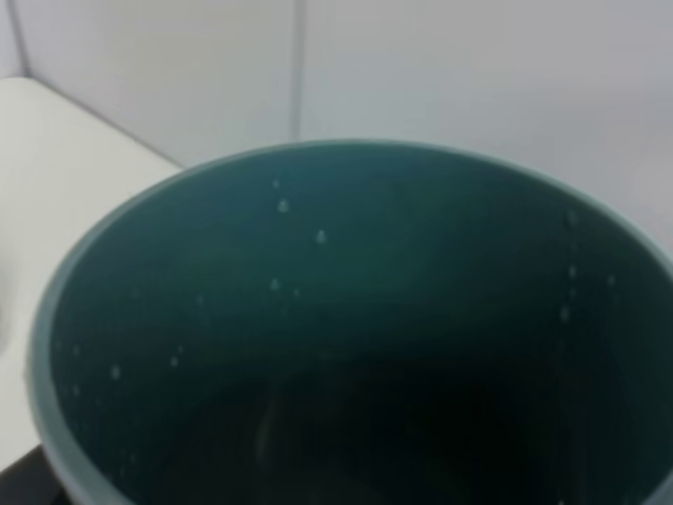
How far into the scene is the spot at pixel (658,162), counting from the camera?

Approx. 30.6 centimetres.

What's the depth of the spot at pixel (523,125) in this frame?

Approx. 33.9 centimetres.

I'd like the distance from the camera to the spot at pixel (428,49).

Approx. 35.2 centimetres.

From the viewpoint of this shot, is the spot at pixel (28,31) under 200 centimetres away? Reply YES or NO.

YES.

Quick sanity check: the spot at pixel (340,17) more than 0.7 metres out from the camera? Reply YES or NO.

NO.

